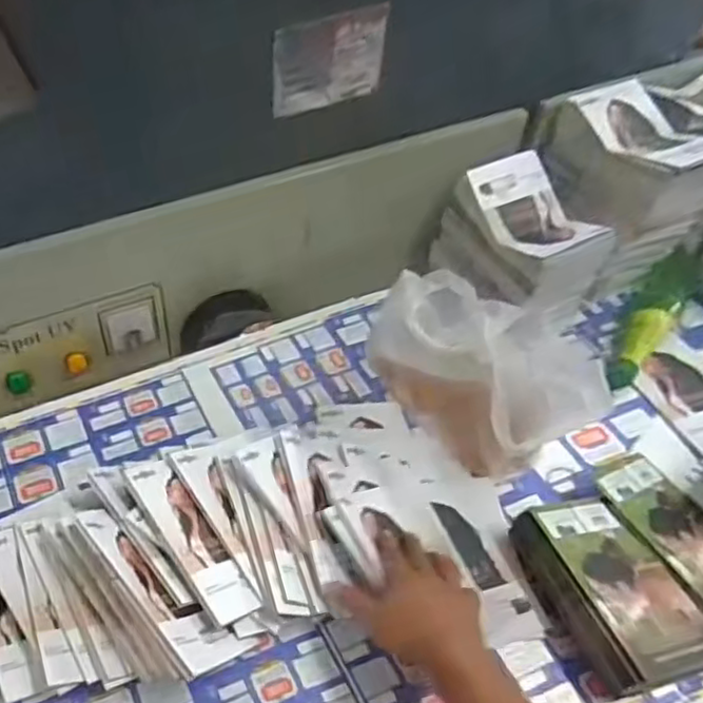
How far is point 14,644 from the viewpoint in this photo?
0.546 m

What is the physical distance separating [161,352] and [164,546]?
34.2 centimetres

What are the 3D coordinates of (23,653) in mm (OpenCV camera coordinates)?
(-296, 272, 543)

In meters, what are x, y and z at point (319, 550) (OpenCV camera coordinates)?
(-0.033, 0.191, 0.632)

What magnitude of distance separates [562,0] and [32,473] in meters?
0.954

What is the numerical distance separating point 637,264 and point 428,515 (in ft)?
1.615

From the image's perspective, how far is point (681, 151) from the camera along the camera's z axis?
3.116 feet

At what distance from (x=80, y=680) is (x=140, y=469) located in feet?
0.666

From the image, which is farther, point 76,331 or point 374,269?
point 374,269

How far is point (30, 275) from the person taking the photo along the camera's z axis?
0.757 metres

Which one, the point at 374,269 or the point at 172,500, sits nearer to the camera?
the point at 172,500

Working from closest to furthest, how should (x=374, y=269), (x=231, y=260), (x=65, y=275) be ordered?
1. (x=65, y=275)
2. (x=231, y=260)
3. (x=374, y=269)

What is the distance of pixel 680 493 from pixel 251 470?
44.6 centimetres

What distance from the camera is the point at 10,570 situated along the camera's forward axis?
1.914 ft

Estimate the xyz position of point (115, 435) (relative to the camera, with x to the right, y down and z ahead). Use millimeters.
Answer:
(-273, 97, 749)

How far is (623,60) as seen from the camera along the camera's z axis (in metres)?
1.163

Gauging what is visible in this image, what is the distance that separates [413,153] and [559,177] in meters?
0.223

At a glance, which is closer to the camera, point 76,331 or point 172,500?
point 172,500

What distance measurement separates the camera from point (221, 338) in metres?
0.866

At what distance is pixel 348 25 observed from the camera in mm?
794

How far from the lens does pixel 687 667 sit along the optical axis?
0.612 m

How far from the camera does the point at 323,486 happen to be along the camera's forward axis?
26.95 inches

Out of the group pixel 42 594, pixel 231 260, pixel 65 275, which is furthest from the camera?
pixel 231 260
